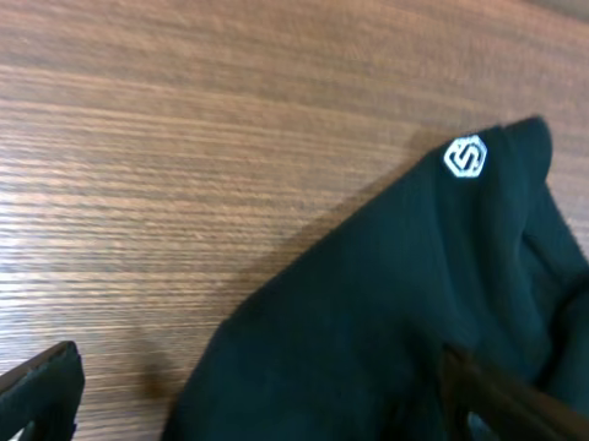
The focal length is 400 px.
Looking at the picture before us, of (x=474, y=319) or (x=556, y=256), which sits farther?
(x=556, y=256)

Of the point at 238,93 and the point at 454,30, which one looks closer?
the point at 238,93

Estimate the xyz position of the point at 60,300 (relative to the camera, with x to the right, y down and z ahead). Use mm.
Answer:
(-78, 27, 127)

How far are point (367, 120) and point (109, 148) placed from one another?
115 mm

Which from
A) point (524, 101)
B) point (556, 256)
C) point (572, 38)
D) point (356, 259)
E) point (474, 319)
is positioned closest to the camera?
point (356, 259)

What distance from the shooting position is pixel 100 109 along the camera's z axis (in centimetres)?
14.5

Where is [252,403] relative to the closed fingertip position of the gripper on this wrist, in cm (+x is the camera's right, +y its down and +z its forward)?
(-0.6, 3.0, 4.4)

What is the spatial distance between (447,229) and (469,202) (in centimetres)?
1.7

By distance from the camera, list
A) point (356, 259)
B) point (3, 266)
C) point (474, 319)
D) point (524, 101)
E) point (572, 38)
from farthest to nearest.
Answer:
point (572, 38), point (524, 101), point (474, 319), point (356, 259), point (3, 266)

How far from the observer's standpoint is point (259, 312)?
14.6 cm

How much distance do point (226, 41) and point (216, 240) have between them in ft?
0.29

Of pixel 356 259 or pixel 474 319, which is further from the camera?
pixel 474 319

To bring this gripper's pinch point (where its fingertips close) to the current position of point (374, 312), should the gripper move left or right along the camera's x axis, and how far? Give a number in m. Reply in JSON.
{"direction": "right", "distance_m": 0.040}

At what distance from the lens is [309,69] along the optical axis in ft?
0.61

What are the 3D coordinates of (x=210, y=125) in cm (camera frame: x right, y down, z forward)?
(-3.5, -3.9, 16.1)

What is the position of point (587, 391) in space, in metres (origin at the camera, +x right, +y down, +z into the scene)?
(0.128, 0.075, 0.183)

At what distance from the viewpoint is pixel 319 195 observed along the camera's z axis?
0.17 m

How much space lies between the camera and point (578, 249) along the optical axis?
219mm

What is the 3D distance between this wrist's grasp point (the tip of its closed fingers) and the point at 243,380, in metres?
0.05

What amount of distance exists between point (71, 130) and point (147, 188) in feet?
0.11

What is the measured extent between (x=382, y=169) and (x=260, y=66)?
72 mm

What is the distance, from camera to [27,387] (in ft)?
0.23

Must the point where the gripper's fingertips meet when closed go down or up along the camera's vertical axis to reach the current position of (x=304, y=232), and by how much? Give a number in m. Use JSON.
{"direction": "up", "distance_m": 0.029}

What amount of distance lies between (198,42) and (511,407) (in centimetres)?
16.5

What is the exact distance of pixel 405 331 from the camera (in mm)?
166

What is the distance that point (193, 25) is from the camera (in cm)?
16.8

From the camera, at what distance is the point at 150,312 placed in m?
0.14
